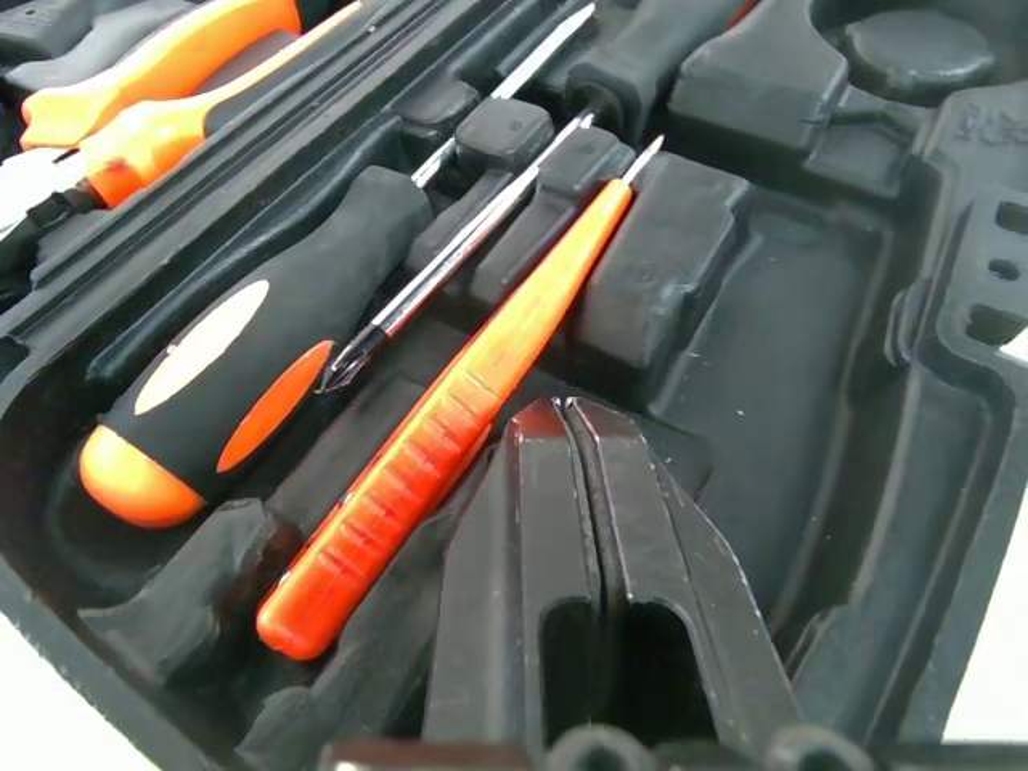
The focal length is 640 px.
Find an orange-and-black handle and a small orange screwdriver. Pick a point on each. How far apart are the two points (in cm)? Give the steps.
Orange-and-black handle: at (211, 386), depth: about 10.6 cm
Small orange screwdriver: at (450, 420), depth: about 10.0 cm
Gap across the image: about 4.1 cm
Depth gap = 10.6 - 10.0 = 0.6 cm
Total distance = sqrt(gap across the image^2 + depth gap^2) = sqrt(4.1^2 + 0.6^2) = 4.1 cm
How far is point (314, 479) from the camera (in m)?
0.107
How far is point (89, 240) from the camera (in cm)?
12.0
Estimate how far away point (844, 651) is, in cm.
8.0
